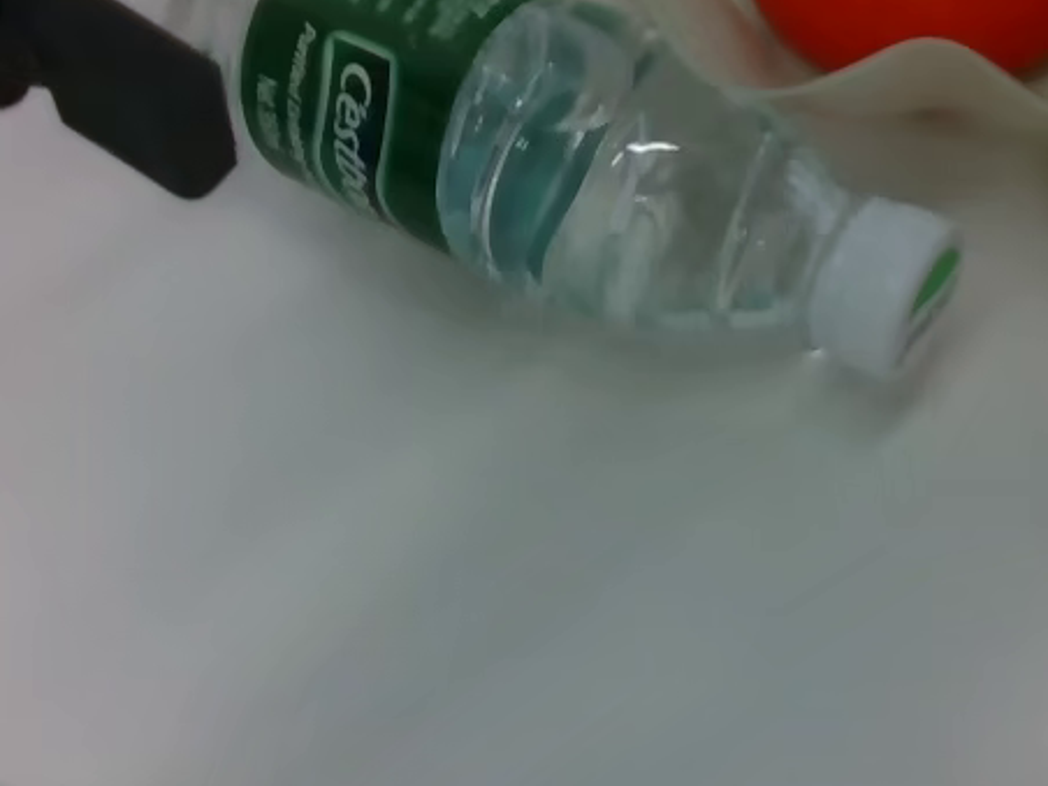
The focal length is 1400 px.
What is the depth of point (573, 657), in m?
0.28
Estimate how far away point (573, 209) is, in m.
0.27
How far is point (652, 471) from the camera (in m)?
0.30
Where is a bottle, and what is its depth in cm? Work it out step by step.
Position in the image: (488, 112)
Opposite edges: (489, 276), (624, 15)
Apparent span = sqrt((624 - 489)**2 + (276 - 15)**2) = 294 px
Real span ~ 5.8 cm
Depth = focal length * real span / apparent span = 1400 * 5.8 / 294 = 27.6 cm
